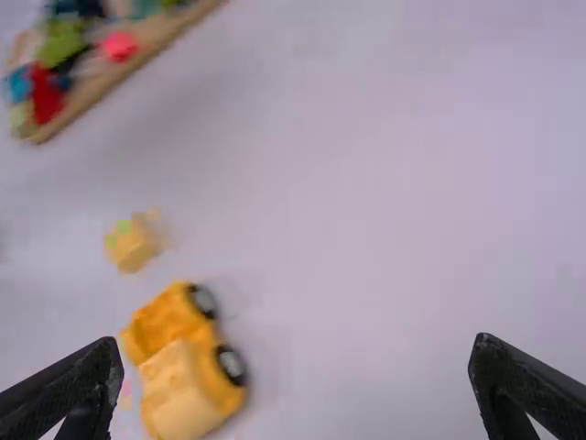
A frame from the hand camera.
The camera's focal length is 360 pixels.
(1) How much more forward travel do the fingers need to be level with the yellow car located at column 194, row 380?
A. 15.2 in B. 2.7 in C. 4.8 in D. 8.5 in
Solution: B
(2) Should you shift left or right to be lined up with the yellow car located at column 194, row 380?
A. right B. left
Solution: B
